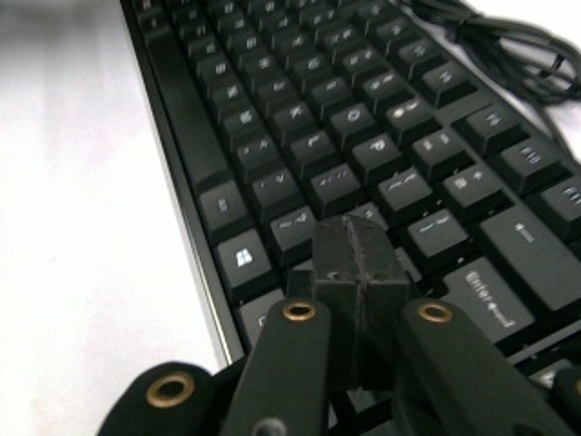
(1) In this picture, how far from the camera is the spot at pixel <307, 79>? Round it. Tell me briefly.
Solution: It's 0.17 m away.
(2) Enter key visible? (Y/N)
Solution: Y
